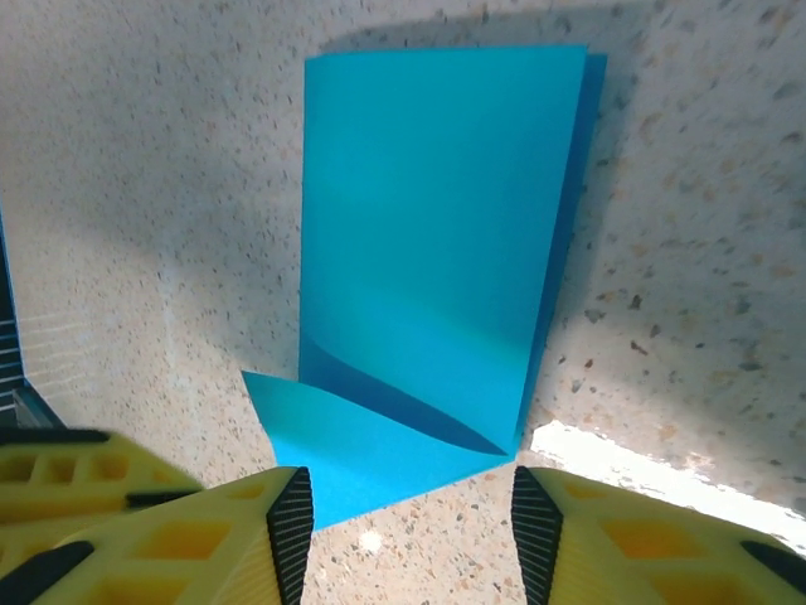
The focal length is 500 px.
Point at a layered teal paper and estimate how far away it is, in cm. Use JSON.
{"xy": [446, 156], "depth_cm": 12.9}
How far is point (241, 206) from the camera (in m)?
0.21
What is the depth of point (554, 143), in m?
0.11
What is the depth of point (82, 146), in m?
0.32
